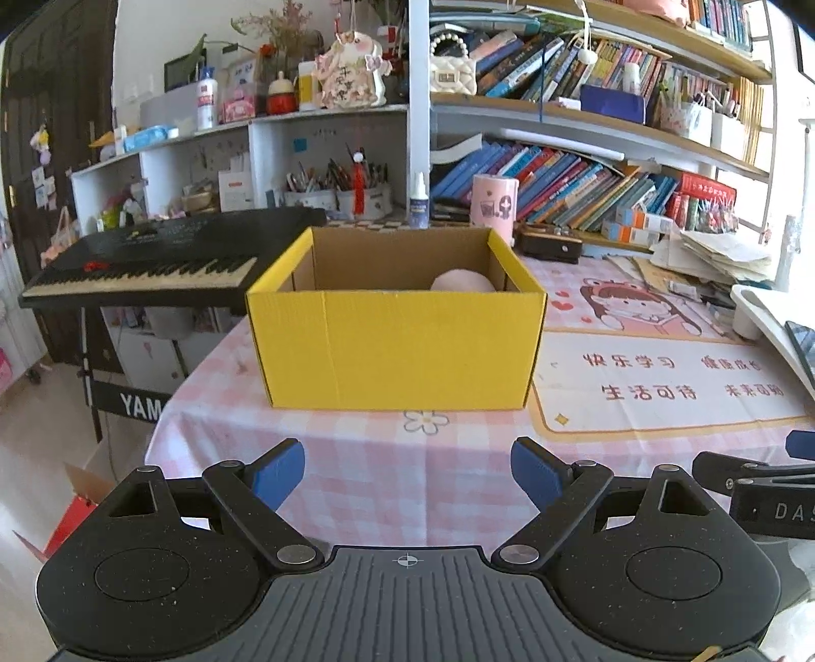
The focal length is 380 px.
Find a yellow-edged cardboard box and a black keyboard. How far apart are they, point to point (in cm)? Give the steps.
Yellow-edged cardboard box: at (349, 323), depth ≈ 28.1 cm
Black keyboard: at (199, 260), depth ≈ 65.8 cm
Offset across the image ≈ 40.4 cm
Depth offset = 65.8 - 28.1 = 37.7 cm
Total distance = sqrt(offset across the image^2 + depth offset^2) = sqrt(40.4^2 + 37.7^2) = 55.3 cm
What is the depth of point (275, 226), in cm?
73.3
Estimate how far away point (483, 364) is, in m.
0.303
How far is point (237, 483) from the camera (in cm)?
8.2
